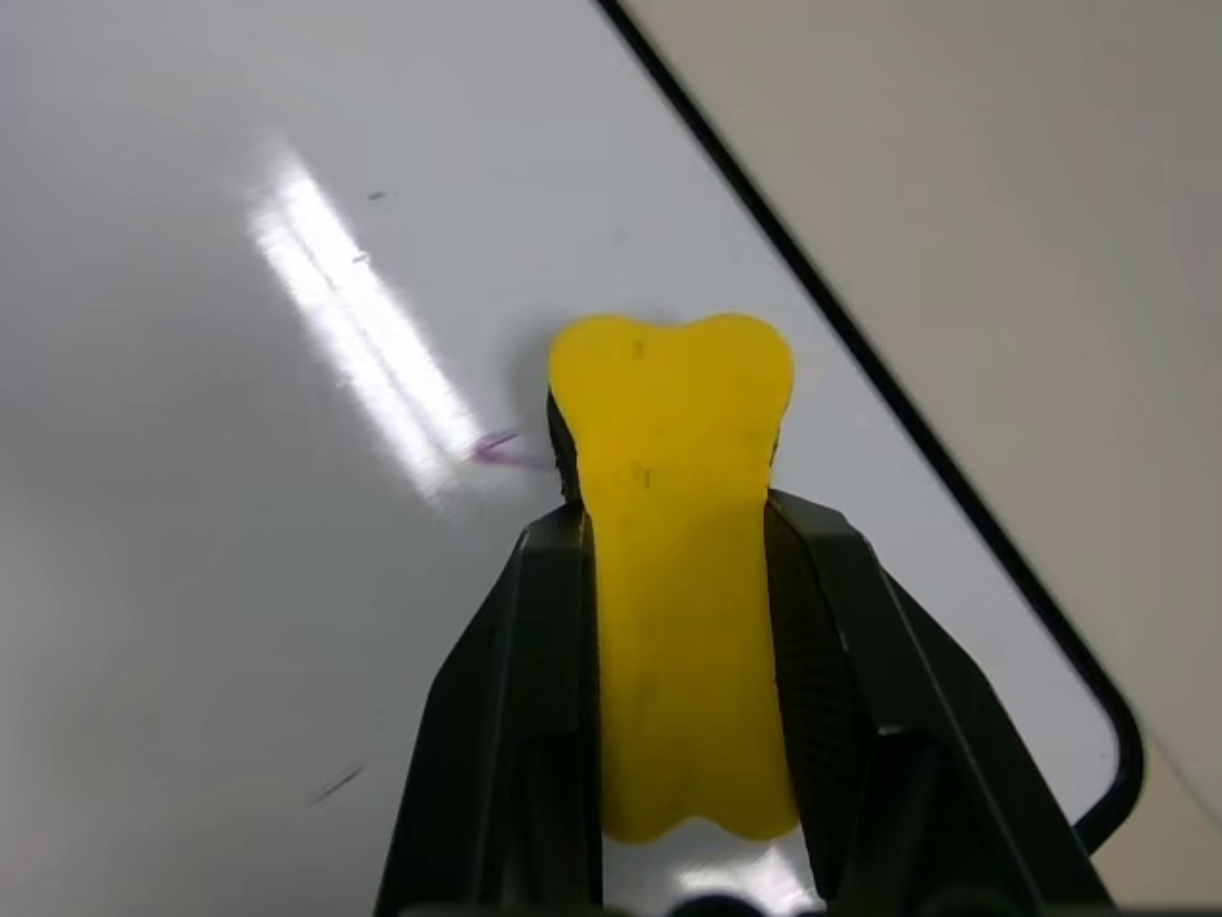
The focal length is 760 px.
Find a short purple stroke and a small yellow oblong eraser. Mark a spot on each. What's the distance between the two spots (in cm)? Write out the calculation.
Short purple stroke: at (499, 444), depth ~ 10.7 cm
Small yellow oblong eraser: at (673, 574), depth ~ 8.6 cm
Gap in the image plane ~ 2.7 cm
Depth gap = 10.7 - 8.6 = 2.1 cm
Straight-line distance = sqrt(gap in the image plane**2 + depth gap**2) = sqrt(2.7**2 + 2.1**2) = 3.4 cm
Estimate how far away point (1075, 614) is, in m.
0.11
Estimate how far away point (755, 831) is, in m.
0.08
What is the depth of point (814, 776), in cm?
7.4
